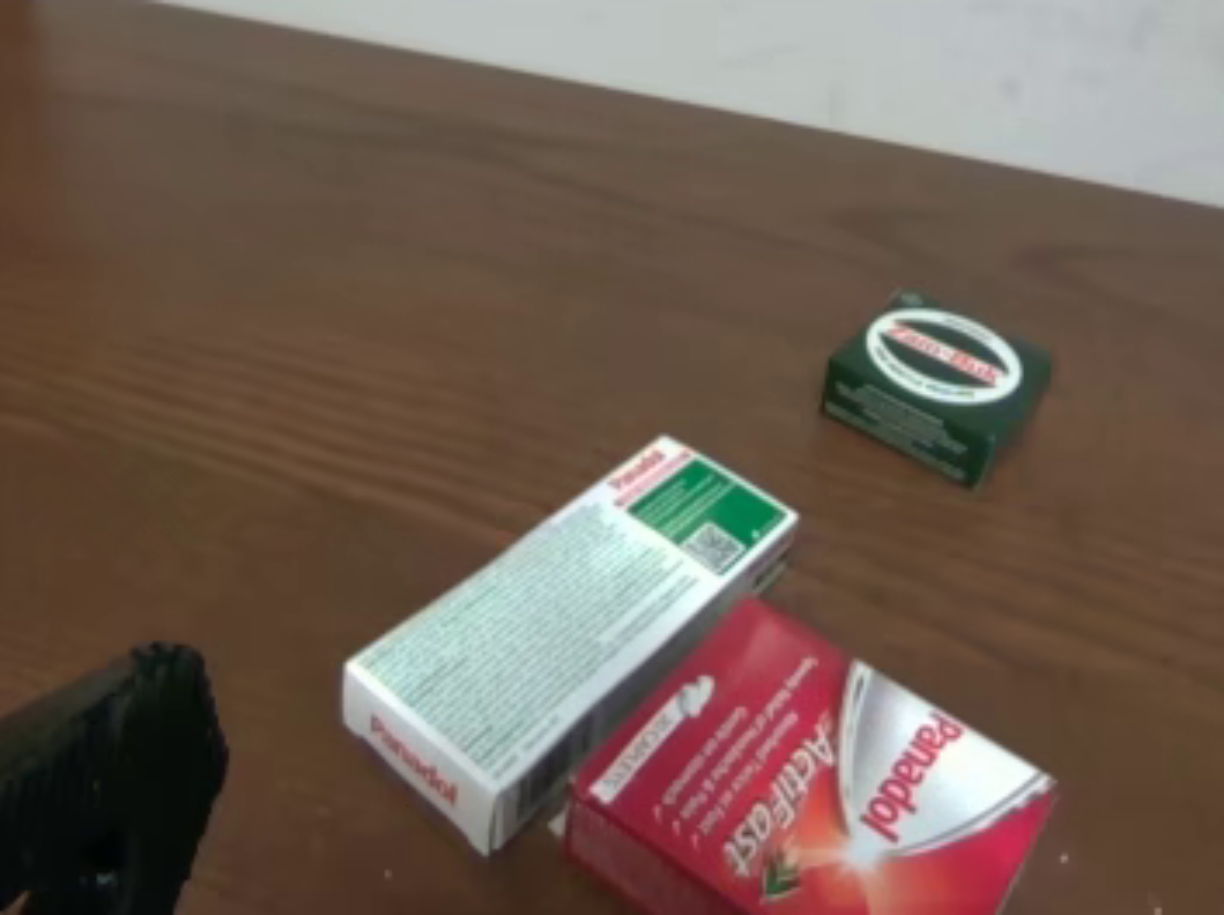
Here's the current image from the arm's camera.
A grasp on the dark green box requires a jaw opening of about 6.5 centimeters.
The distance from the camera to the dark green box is 38.7 centimeters.
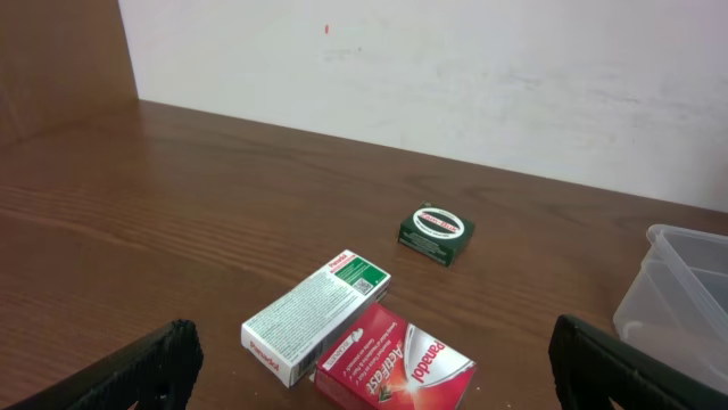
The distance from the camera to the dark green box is 38.3 centimeters.
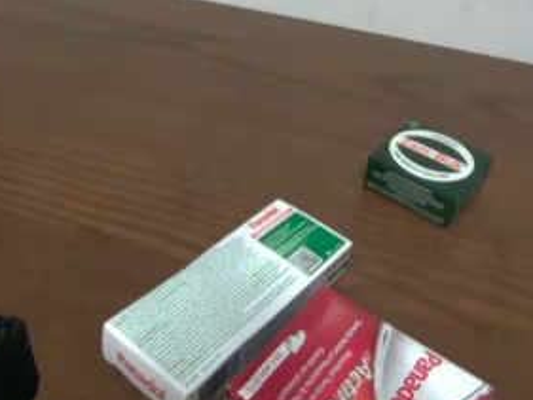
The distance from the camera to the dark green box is 38.3 centimeters.
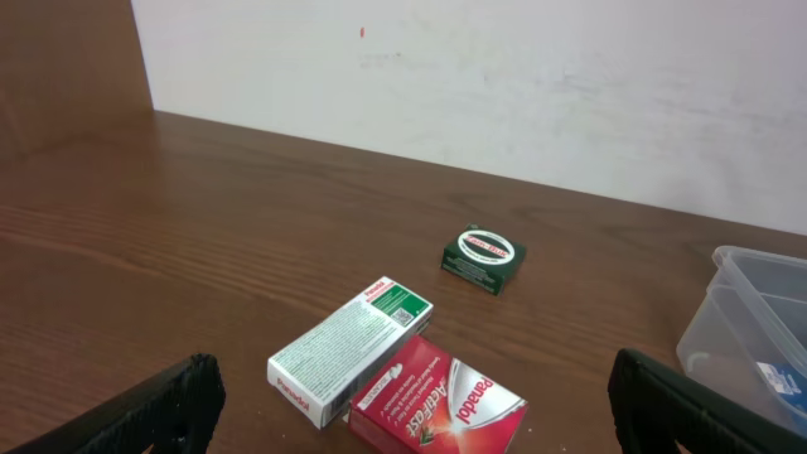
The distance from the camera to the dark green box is 38.3 centimeters.
